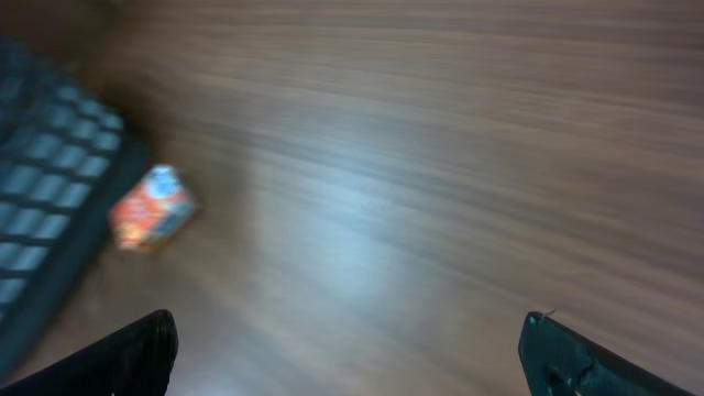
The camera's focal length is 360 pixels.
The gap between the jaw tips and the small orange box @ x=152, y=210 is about 0.29 m.
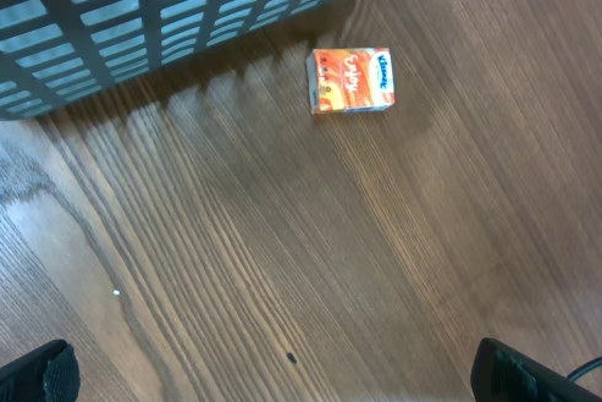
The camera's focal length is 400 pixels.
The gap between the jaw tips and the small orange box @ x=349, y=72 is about 0.31 m.
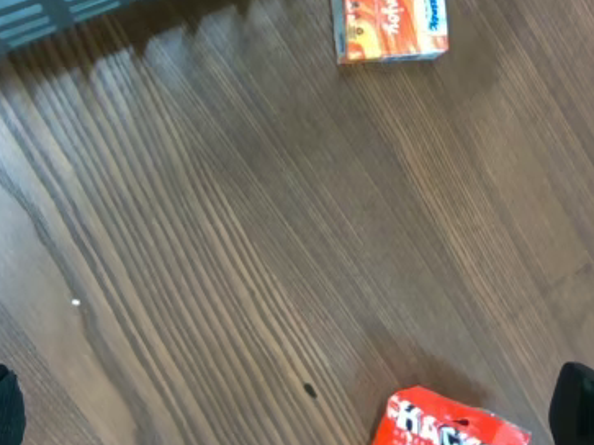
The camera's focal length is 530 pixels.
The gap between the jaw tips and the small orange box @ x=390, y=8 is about 0.31 m.
